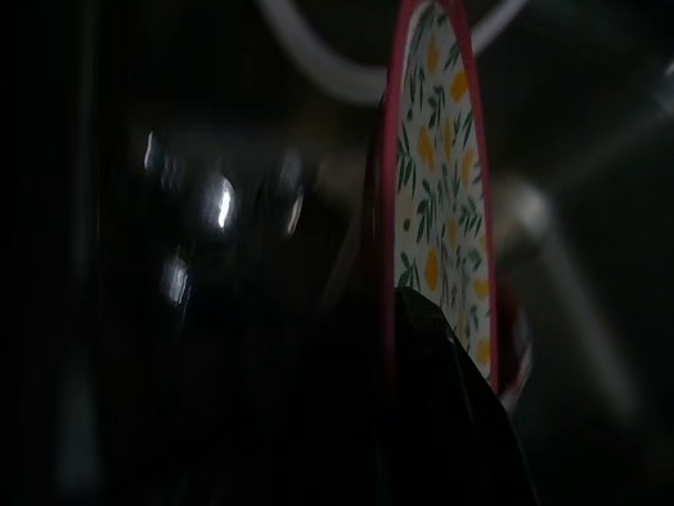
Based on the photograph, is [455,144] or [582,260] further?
[582,260]

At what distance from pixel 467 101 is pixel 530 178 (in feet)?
1.170

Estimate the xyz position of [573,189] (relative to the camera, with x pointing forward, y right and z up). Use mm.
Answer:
(526, 237, 64)

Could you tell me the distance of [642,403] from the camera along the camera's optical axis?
1.586 feet

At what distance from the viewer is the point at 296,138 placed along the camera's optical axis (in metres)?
0.400

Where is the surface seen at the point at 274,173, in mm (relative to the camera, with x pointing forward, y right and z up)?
(407, -49, 63)

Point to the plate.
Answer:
(440, 200)

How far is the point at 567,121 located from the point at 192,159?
340 millimetres

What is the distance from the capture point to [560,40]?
0.409 metres

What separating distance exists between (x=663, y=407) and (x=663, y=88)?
0.286 meters

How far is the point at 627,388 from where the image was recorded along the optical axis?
492mm

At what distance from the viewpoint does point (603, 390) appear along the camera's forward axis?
491 millimetres

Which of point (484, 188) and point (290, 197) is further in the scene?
point (290, 197)

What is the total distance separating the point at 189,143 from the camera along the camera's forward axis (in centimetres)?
36.7

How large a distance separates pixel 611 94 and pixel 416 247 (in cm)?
40.0

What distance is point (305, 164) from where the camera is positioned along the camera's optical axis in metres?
0.417

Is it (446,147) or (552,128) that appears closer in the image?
(446,147)

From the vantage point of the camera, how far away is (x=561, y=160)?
510 millimetres
